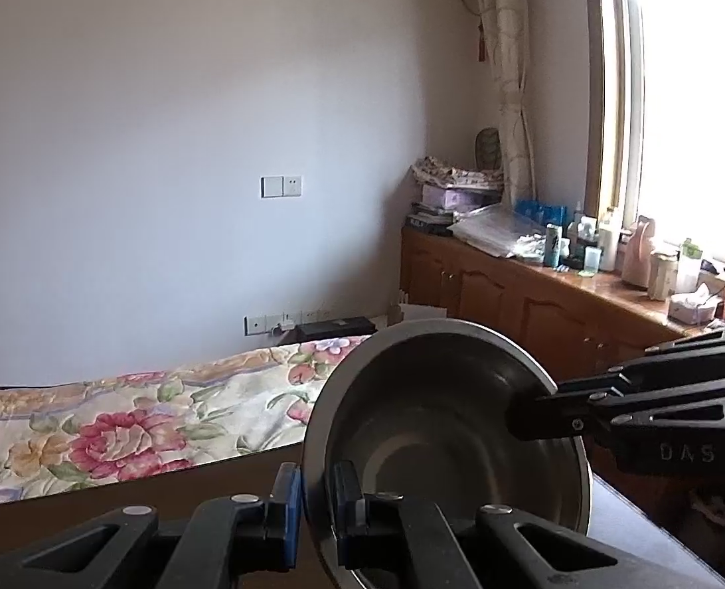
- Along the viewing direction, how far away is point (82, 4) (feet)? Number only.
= 4.5
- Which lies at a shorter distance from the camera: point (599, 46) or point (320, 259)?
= point (599, 46)
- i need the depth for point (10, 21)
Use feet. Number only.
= 4.1
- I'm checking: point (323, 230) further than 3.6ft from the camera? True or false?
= True
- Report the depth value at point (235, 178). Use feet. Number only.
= 6.0
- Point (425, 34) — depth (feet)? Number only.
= 6.4
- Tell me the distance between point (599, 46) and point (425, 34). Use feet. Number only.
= 2.6
